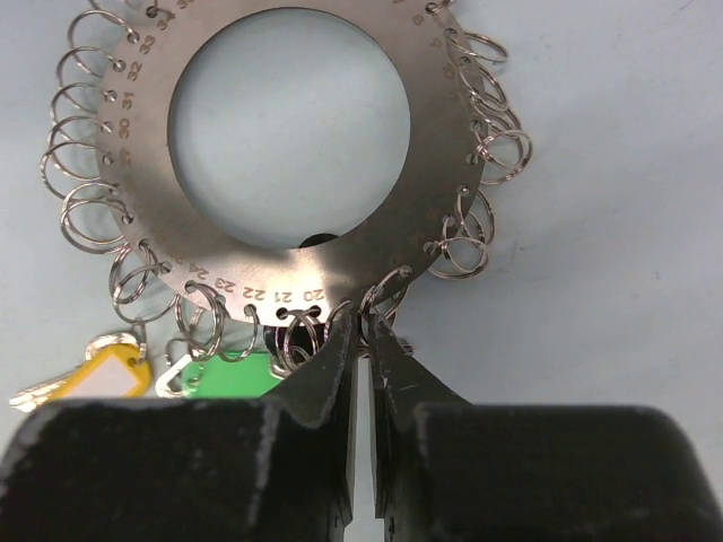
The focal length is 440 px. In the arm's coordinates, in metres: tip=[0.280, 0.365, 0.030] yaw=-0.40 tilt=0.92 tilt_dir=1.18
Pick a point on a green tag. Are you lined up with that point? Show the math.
Green tag: pixel (246, 377)
Going straight down, the gripper lands at: (364, 319)
Error right in the picture ≈ -0.043 m
Error up in the picture ≈ -0.021 m
Picture right, in the arm's axes = (cos(yaw), sin(yaw)) = (cos(-0.40), sin(-0.40)) = (0.921, -0.389)
Picture up, in the arm's axes = (-sin(yaw), cos(yaw)) = (0.389, 0.921)
Move = error right * picture right + error up * picture up = -0.043 * (0.921, -0.389) + (-0.021) * (0.389, 0.921) = (-0.048, -0.003) m
New position = tip + move = (0.280, 0.365) + (-0.048, -0.003) = (0.232, 0.362) m
Distance to move = sqrt((-0.048)^2 + (-0.003)^2) = 0.048 m
Lined up (within 0.02 m)? 0.048 >= 0.02, so no
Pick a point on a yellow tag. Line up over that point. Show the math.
Yellow tag: pixel (114, 373)
Going straight down, the gripper lands at: (364, 319)
Error right in the picture ≈ -0.092 m
Error up in the picture ≈ -0.018 m
Picture right, in the arm's axes = (cos(yaw), sin(yaw)) = (cos(-0.40), sin(-0.40)) = (0.921, -0.389)
Picture up, in the arm's axes = (-sin(yaw), cos(yaw)) = (0.389, 0.921)
Move = error right * picture right + error up * picture up = -0.092 * (0.921, -0.389) + (-0.018) * (0.389, 0.921) = (-0.092, 0.019) m
New position = tip + move = (0.280, 0.365) + (-0.092, 0.019) = (0.188, 0.384) m
Distance to move = sqrt((-0.092)^2 + 0.019^2) = 0.094 m
Already lined up (within 0.02 m)? 0.094 >= 0.02, so no
